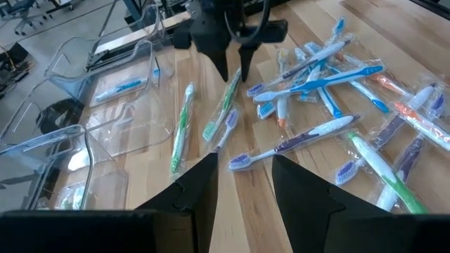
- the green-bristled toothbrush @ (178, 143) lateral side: Left
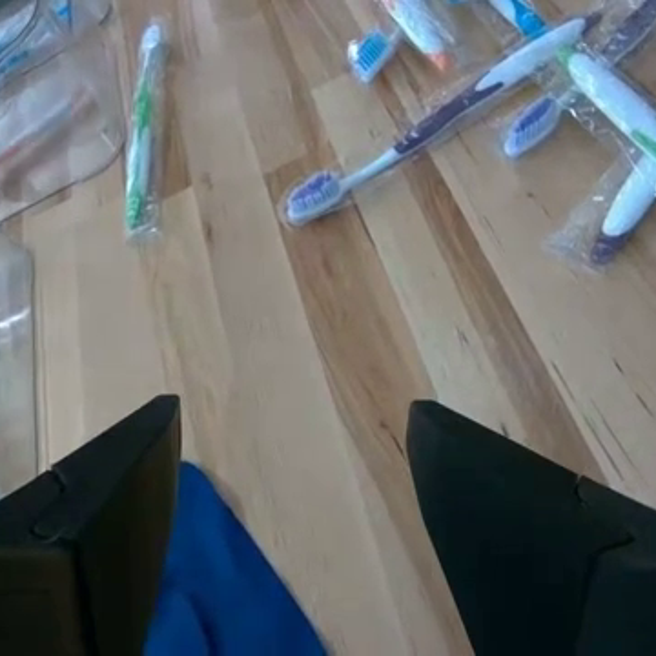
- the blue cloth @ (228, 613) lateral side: Left
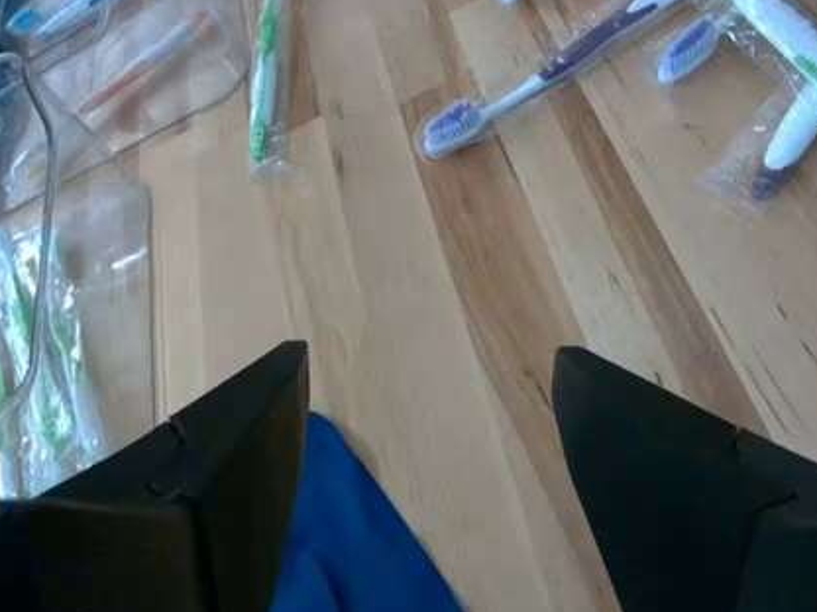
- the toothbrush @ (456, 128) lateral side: Right
